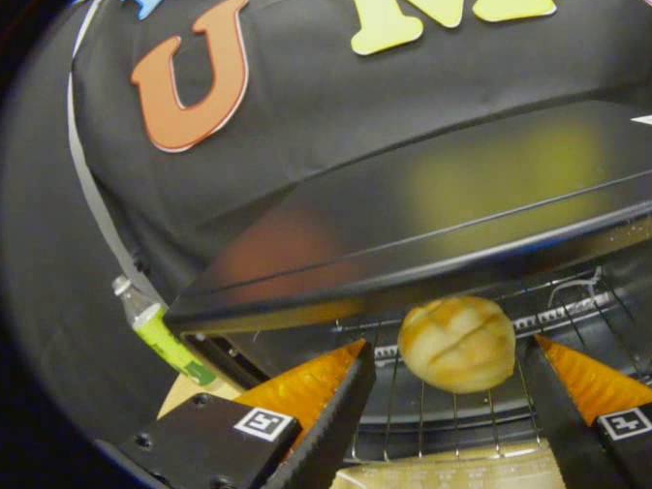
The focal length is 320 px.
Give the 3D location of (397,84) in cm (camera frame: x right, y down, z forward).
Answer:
(8.3, -26.2, 39.5)

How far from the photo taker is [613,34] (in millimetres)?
229

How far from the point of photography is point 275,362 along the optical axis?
0.191 meters

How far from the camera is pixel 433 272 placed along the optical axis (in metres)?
0.082

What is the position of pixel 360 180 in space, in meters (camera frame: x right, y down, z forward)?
(0.023, -0.050, 0.215)

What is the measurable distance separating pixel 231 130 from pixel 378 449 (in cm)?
53.1

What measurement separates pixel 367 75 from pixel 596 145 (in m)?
0.389

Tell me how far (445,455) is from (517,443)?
0.053 meters

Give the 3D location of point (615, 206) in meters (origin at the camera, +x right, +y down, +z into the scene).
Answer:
(0.078, -0.012, 0.059)

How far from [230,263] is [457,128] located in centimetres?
37.2

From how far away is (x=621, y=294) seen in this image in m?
0.146

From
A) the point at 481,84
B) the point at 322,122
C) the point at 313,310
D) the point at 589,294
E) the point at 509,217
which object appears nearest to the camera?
the point at 509,217

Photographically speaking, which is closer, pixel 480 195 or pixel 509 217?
pixel 509 217

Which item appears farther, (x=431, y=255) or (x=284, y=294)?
(x=284, y=294)

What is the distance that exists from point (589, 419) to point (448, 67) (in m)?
0.476

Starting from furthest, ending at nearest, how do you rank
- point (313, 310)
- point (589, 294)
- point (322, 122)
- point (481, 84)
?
point (322, 122)
point (481, 84)
point (589, 294)
point (313, 310)

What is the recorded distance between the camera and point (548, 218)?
0.238ft

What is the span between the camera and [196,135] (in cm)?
51.9

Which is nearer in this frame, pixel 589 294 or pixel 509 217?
pixel 509 217

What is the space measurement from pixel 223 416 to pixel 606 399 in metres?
0.123

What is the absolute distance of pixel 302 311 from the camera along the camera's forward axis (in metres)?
0.106

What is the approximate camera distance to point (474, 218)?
0.305ft

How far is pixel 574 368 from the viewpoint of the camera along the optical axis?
8.5cm
